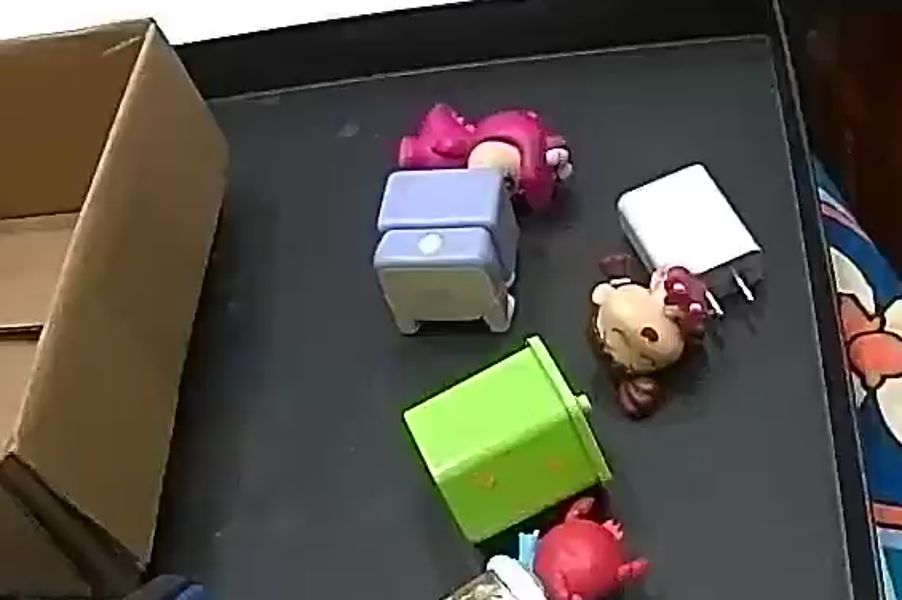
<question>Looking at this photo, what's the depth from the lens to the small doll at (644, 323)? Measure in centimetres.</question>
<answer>40.0 cm.</answer>
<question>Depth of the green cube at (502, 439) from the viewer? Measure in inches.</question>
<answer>14.1 in.</answer>
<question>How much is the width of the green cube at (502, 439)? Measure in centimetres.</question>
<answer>5.3 cm.</answer>
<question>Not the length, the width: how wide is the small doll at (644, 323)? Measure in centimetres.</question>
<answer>3.8 cm.</answer>
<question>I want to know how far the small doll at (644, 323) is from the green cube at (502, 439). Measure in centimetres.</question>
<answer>7.0 cm.</answer>
